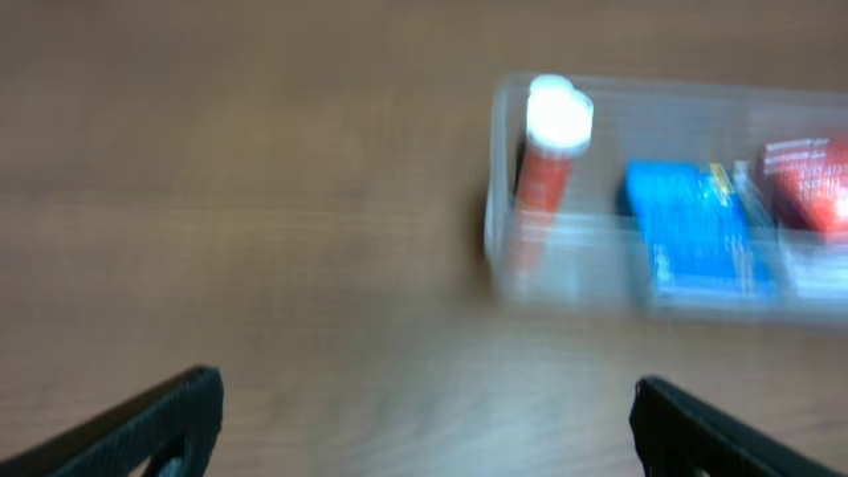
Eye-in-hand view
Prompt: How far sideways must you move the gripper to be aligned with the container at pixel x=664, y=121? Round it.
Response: Right 18 cm

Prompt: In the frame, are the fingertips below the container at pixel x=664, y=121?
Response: Yes

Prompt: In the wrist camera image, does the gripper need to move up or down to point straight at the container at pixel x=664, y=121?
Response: Up

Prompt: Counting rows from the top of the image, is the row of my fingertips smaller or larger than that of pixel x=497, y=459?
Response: Smaller

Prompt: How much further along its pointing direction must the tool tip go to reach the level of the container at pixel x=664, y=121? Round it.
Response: 26 cm

